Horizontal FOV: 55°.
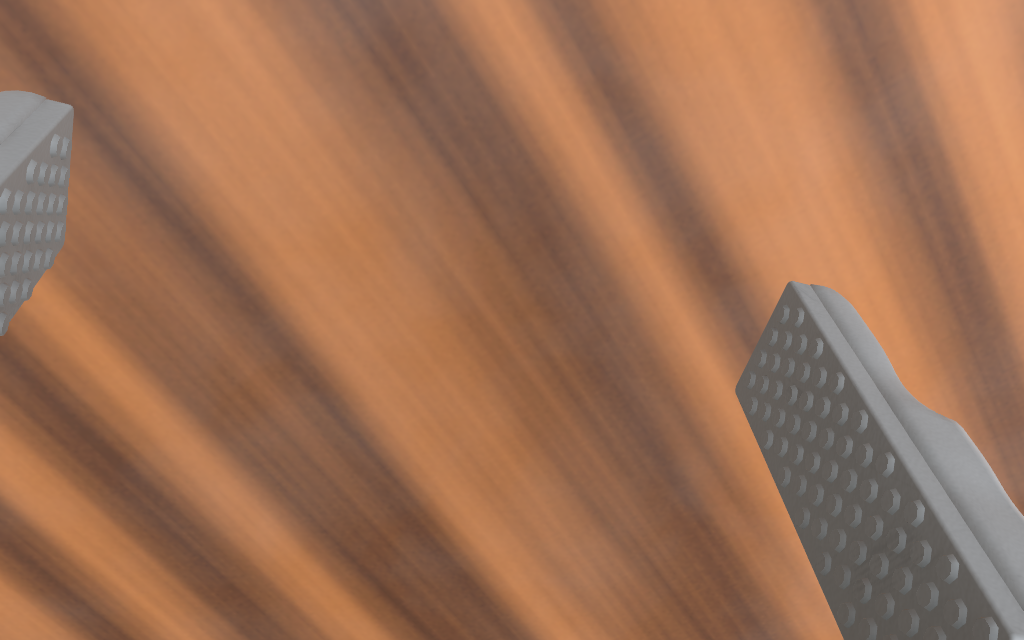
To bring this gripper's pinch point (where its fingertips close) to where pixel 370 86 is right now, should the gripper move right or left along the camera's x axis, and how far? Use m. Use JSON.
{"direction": "left", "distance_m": 0.023}

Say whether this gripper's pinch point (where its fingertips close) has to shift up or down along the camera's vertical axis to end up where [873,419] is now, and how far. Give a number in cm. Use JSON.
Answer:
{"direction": "down", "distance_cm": 2.1}

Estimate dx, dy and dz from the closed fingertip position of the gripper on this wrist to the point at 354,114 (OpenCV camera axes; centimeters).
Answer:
(-2.8, -4.2, 9.3)

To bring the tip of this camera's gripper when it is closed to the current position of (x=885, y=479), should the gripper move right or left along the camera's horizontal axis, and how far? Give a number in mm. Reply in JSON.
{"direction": "right", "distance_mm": 55}

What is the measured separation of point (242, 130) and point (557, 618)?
7.68 inches

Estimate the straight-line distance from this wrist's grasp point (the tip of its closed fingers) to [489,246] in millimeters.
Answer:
114

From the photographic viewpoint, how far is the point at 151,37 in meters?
0.23

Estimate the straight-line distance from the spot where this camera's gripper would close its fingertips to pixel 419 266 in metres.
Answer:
0.12

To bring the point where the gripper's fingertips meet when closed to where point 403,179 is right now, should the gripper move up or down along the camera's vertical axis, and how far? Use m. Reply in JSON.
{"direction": "up", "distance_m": 0.027}

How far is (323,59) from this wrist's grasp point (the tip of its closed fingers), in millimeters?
106

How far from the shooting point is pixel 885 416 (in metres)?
0.12

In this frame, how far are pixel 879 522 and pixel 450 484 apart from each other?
198mm

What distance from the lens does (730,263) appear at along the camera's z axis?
0.27m

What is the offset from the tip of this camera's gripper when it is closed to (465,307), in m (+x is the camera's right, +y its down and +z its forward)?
(-0.002, 0.005, 0.123)

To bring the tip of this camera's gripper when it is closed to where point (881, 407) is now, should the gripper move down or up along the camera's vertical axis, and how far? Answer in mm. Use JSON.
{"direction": "down", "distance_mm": 19}

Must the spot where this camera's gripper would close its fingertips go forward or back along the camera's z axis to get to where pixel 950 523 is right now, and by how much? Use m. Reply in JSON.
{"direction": "back", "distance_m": 0.040}

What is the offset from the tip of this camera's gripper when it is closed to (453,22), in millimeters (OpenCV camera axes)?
(-3, -61, 83)

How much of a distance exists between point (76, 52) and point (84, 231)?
4.7 centimetres

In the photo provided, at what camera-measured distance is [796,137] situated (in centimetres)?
24.8

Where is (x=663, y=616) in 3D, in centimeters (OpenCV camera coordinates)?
(5.2, 10.2, 33.8)
